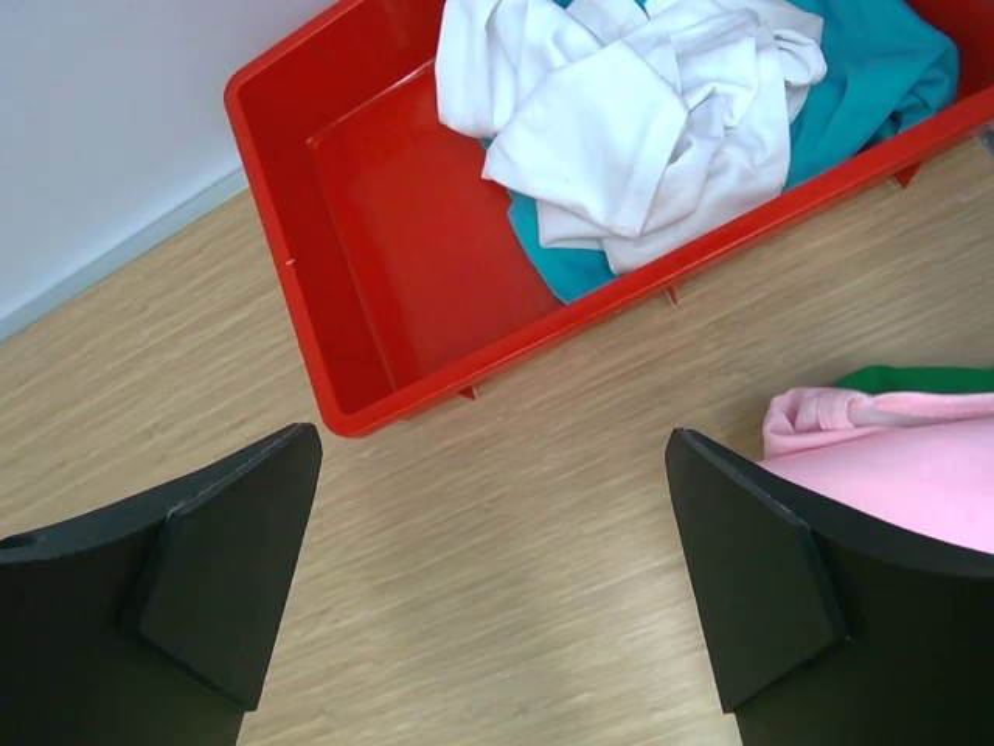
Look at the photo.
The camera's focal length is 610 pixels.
Question: Toward the white cloth at (640, 125): must the red tray at (415, 294) shift left or right in the frame?
Answer: right

Question: Considering only the image's vertical axis, to reach the white cloth at (640, 125), which way does the red tray at (415, 294) need to move?
Answer: up

